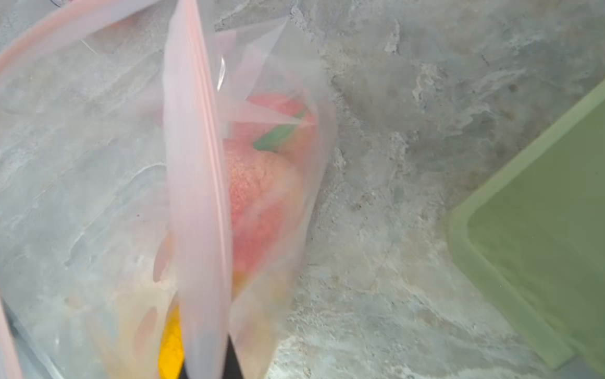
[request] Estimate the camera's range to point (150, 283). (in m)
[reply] It's roughly 0.295 meters from the lens.
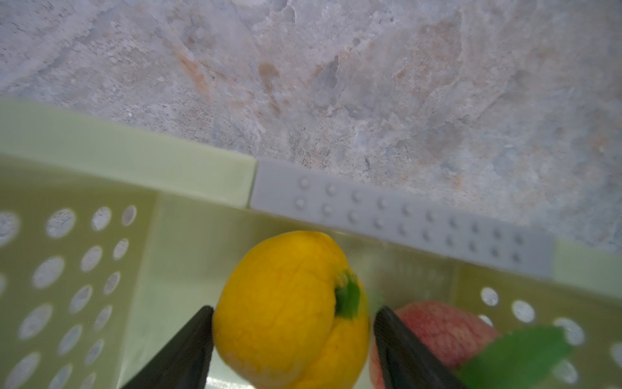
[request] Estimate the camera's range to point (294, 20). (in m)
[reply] It's roughly 0.138 meters from the lens.
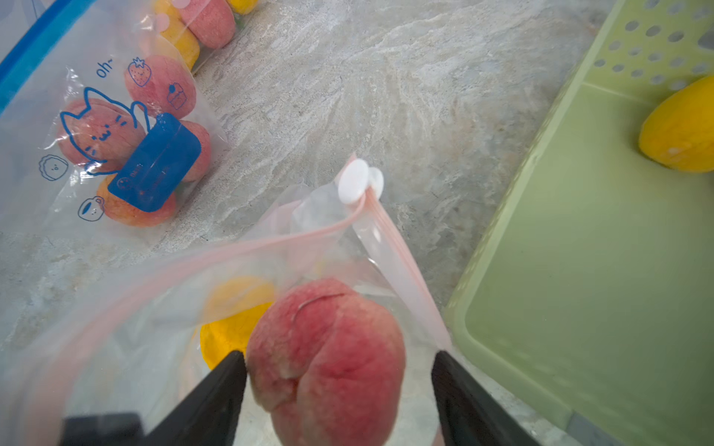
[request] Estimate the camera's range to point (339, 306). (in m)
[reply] It's roughly 0.093 meters from the lens.
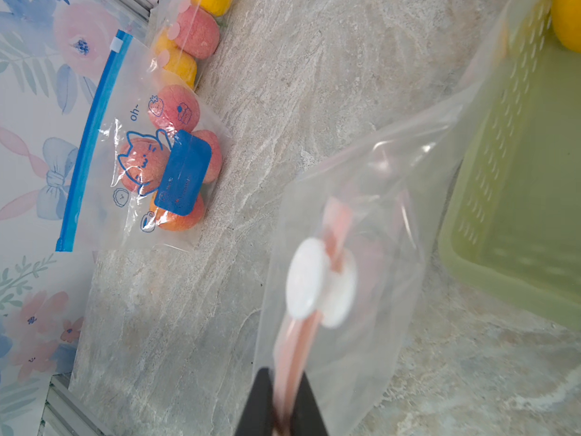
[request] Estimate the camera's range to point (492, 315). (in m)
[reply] It's roughly 0.233 meters from the lens.
